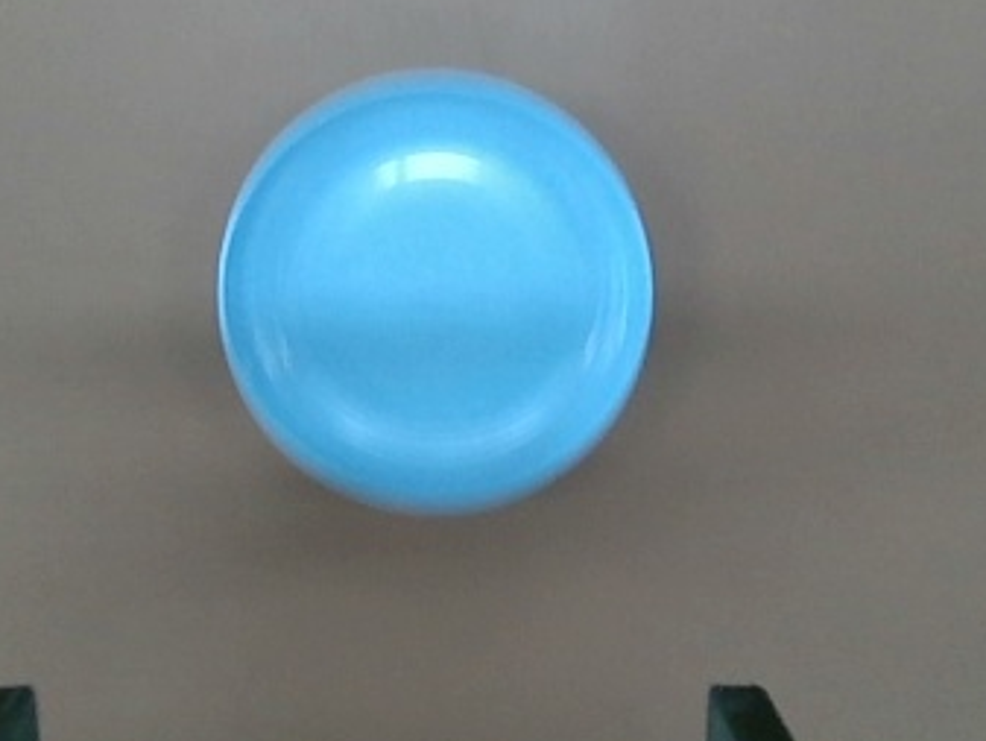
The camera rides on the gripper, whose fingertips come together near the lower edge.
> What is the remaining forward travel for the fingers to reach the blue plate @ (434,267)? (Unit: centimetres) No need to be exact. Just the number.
37
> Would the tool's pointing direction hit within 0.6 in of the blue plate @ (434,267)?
no
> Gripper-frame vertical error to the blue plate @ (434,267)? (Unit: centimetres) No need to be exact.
4 up
